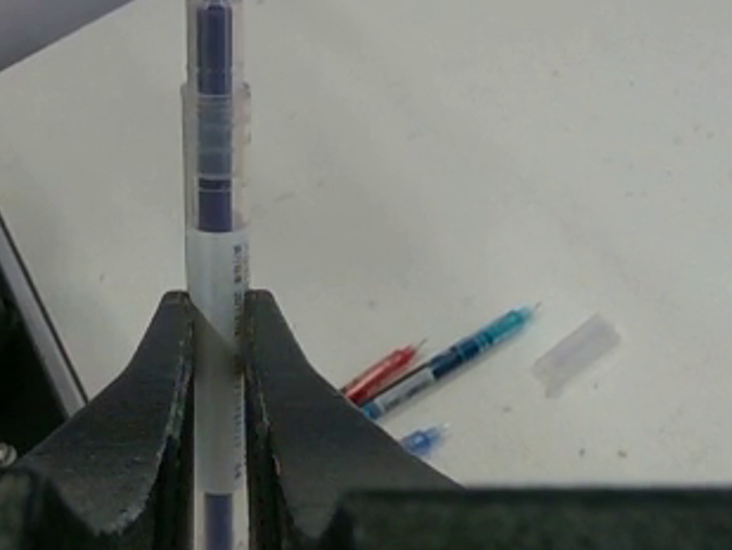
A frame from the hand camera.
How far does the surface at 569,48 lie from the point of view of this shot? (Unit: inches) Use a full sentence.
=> In camera coordinates, the surface at 569,48 has a depth of 22.5 inches.
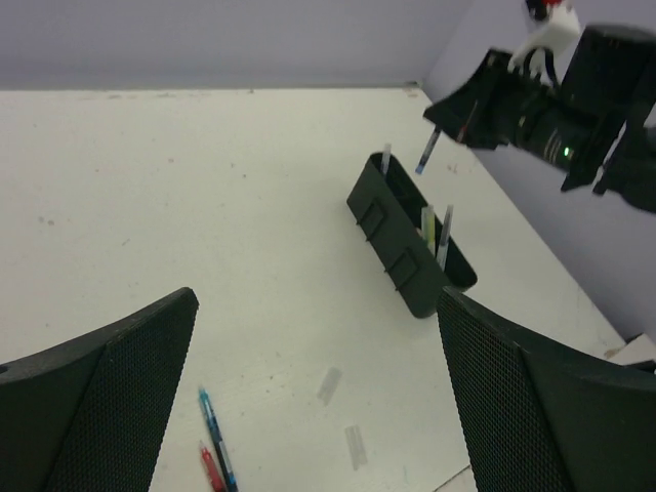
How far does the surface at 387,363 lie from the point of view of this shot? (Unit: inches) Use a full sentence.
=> In camera coordinates, the surface at 387,363 has a depth of 20.6 inches.
